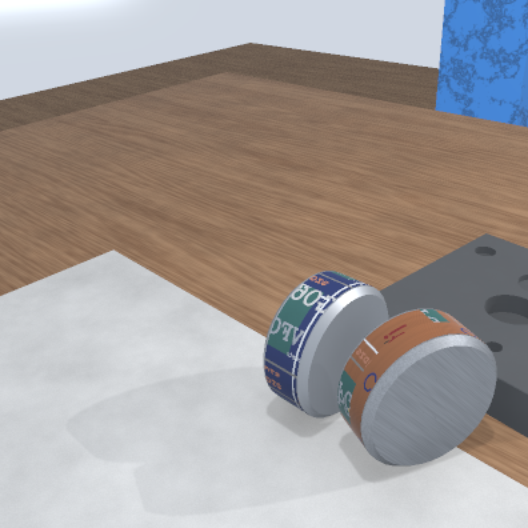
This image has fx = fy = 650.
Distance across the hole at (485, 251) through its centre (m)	0.017 m
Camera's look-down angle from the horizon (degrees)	29 deg
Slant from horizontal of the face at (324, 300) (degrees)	18 deg
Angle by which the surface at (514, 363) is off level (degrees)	0 deg
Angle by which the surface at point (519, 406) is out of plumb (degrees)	0 deg
